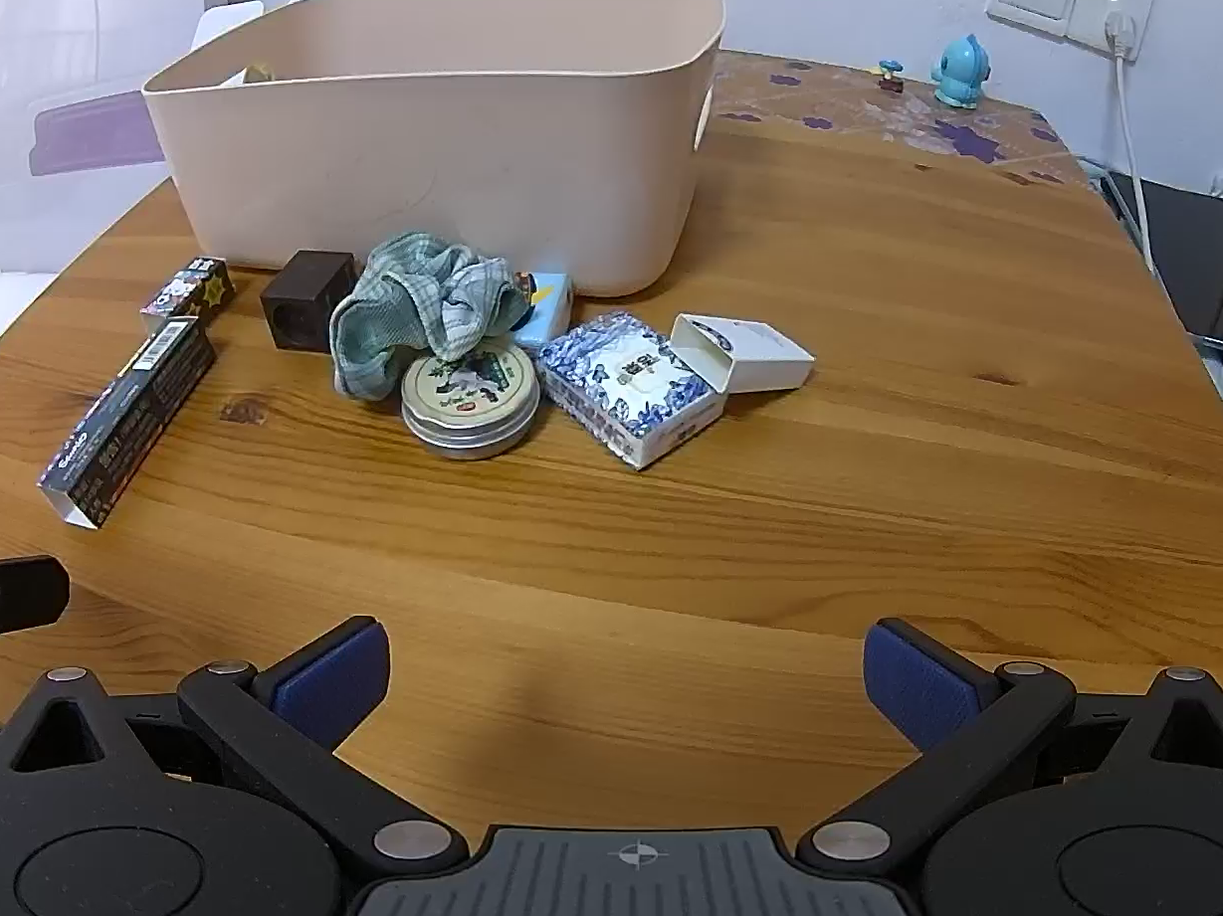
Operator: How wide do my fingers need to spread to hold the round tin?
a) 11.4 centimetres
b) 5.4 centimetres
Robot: b) 5.4 centimetres
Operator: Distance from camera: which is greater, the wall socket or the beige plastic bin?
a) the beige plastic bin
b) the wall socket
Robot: b) the wall socket
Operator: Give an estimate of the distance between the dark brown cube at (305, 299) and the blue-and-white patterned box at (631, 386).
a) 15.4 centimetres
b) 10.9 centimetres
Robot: a) 15.4 centimetres
